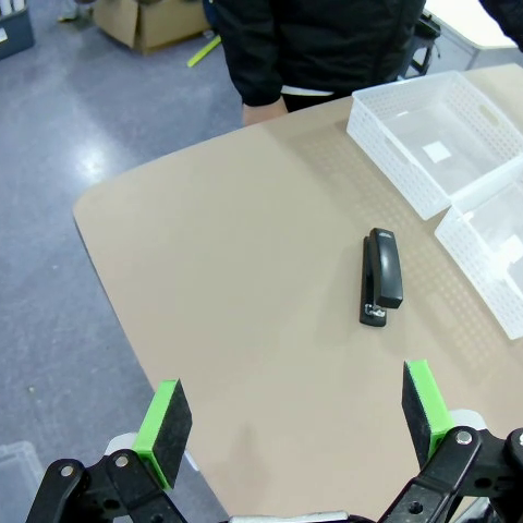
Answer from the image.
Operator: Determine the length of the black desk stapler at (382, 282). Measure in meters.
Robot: 0.117
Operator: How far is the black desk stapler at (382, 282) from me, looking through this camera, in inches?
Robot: 16.6
